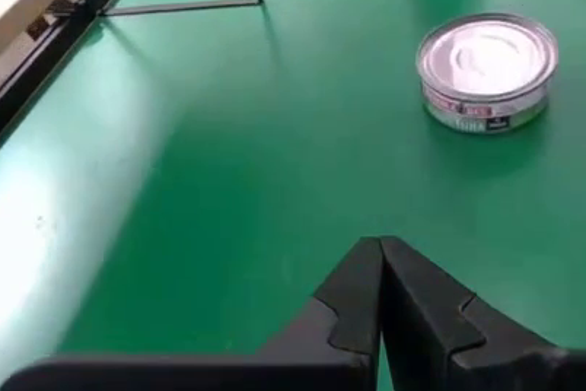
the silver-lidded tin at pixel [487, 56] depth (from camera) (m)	0.302
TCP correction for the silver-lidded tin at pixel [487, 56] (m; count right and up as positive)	(+0.083, +0.026)
